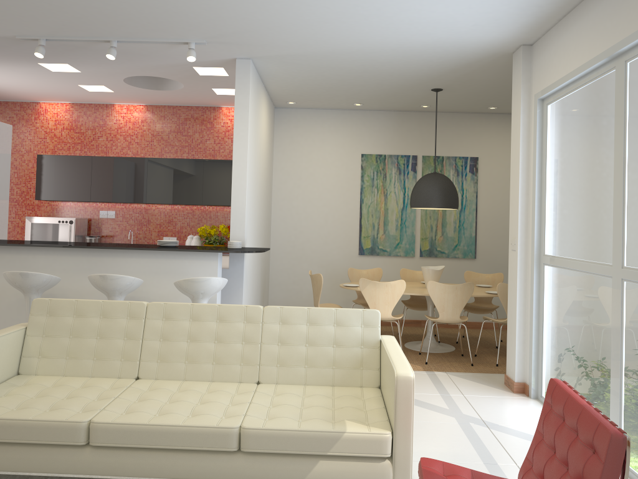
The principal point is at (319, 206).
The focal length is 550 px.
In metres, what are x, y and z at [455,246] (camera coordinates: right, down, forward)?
(2.02, 0.59, 8.15)

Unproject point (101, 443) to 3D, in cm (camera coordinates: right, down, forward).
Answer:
(-112, 121, 282)

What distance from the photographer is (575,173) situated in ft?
14.0

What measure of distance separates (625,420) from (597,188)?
154 cm

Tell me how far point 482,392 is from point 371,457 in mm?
2513

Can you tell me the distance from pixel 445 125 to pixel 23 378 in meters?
6.46

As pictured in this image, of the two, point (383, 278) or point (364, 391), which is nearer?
point (364, 391)

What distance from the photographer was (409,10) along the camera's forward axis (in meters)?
4.38

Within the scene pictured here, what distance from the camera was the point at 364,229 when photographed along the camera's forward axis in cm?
818

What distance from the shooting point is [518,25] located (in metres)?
4.62

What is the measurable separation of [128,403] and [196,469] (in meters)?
0.59

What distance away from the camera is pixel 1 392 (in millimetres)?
3257

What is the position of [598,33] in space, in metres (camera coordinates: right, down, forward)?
(1.93, -1.19, 3.81)

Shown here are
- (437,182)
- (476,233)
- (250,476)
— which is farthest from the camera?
(476,233)

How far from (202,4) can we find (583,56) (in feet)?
9.58

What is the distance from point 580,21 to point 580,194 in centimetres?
129

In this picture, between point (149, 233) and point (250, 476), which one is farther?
point (149, 233)

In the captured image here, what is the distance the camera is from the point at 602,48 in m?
3.75

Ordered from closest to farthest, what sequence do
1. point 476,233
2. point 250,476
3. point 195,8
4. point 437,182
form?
point 250,476
point 195,8
point 437,182
point 476,233

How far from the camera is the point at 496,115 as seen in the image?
8.21 meters

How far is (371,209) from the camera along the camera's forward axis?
26.9 ft

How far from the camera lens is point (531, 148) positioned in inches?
199
